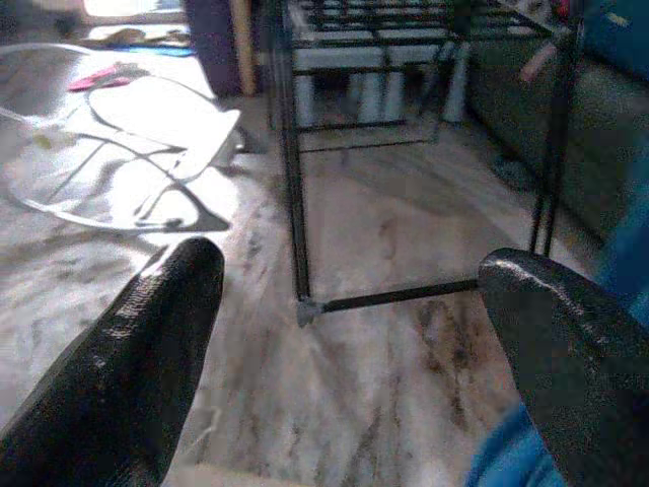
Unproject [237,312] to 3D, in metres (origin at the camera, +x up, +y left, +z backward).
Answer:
(-0.153, 0.196, -0.889)

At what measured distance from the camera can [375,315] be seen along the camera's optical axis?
35.38 inches

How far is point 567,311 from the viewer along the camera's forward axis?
0.233ft

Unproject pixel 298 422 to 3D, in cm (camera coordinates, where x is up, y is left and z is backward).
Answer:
(-32.2, 5.3, -73.0)

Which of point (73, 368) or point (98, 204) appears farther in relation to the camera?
point (98, 204)

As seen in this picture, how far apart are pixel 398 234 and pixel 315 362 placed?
42.9 cm

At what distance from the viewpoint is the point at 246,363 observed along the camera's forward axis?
0.806 m

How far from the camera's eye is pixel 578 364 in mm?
66

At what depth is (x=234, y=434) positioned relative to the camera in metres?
0.711

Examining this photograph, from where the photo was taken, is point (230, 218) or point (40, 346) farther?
point (230, 218)

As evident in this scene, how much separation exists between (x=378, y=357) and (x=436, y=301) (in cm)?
20.5

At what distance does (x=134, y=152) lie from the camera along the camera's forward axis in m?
0.910

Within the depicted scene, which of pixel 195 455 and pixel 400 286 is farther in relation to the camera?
pixel 400 286

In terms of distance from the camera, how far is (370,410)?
0.749m

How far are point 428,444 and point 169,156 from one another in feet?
3.539

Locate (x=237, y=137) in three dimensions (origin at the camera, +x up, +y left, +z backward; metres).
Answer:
(0.315, 0.271, -1.232)

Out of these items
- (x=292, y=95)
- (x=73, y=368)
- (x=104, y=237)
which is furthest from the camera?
(x=104, y=237)

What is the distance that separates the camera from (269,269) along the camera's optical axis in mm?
978

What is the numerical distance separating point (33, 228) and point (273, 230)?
0.610 m

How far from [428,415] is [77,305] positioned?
2.493 feet

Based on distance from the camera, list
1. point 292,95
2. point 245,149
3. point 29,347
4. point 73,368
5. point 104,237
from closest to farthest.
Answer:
1. point 73,368
2. point 292,95
3. point 29,347
4. point 104,237
5. point 245,149

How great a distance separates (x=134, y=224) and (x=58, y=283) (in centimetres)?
22.3

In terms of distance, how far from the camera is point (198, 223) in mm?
1013
